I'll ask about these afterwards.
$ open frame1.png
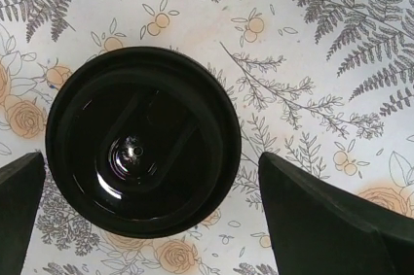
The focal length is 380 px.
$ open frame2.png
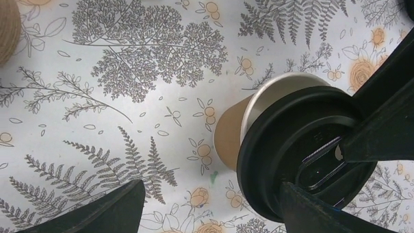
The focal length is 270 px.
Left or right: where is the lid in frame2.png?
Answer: right
